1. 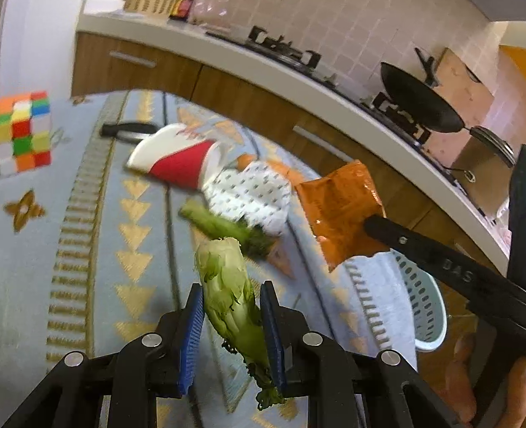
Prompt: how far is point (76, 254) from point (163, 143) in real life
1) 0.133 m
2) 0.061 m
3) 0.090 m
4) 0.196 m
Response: 1

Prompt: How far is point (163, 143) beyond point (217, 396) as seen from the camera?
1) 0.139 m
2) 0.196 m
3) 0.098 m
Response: 3

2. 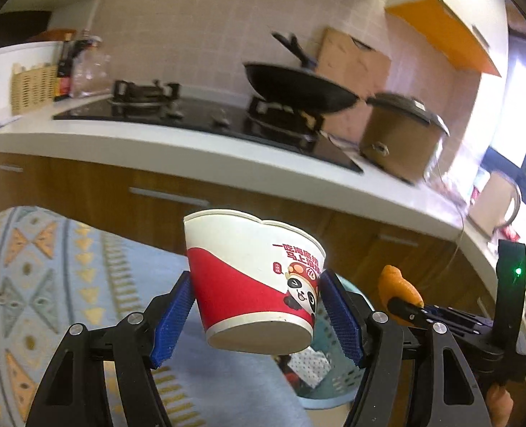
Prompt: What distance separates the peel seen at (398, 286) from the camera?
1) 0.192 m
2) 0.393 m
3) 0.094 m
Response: 1

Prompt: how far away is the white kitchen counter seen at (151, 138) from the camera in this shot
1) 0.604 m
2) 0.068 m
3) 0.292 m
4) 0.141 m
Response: 3

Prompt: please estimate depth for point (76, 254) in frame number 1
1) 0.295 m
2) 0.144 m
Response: 2

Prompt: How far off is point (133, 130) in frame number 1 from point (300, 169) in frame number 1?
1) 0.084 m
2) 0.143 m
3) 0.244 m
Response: 3

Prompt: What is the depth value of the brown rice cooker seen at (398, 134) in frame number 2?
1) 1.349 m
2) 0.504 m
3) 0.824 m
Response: 2

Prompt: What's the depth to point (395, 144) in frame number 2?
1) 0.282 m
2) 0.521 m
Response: 2

